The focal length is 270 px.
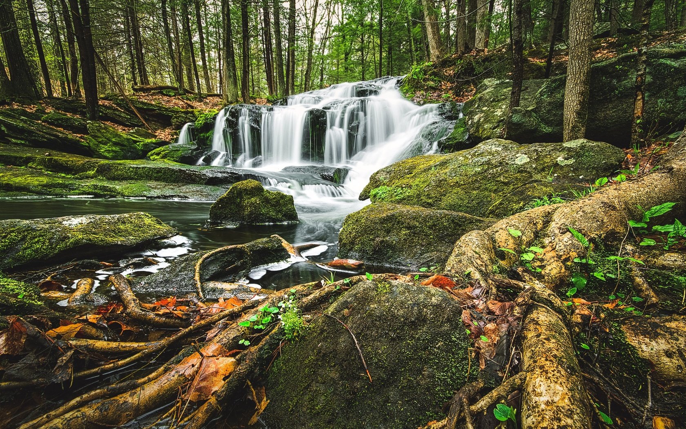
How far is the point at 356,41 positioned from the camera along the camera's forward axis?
24.5m

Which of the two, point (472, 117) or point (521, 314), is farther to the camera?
point (472, 117)

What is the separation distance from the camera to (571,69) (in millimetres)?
5297

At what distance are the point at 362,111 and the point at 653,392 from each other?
45.0 feet

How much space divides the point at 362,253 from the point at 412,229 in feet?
2.70

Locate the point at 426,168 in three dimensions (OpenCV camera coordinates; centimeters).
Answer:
(179, -98, 575)

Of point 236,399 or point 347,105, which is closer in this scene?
point 236,399

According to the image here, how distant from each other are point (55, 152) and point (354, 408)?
14982 millimetres

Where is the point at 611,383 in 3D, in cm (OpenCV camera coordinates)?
(126, 79, 126)

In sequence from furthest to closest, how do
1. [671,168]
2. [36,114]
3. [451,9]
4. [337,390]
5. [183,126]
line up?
1. [451,9]
2. [183,126]
3. [36,114]
4. [671,168]
5. [337,390]

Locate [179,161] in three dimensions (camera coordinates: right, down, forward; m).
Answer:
(-7.52, -2.46, 12.43)

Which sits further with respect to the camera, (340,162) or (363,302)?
(340,162)

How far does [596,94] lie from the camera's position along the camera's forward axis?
577cm

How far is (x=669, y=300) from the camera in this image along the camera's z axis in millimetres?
1785

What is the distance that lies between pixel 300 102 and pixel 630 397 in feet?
62.8

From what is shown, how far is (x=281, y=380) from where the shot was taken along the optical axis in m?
1.52

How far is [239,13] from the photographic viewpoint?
2112 cm

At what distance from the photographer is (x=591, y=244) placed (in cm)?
219

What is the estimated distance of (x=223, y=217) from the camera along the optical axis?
20.4ft

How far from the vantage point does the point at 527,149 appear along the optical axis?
16.0 ft

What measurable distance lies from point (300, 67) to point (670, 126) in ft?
150

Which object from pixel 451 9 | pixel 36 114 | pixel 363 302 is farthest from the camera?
pixel 451 9

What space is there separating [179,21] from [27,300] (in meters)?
27.7
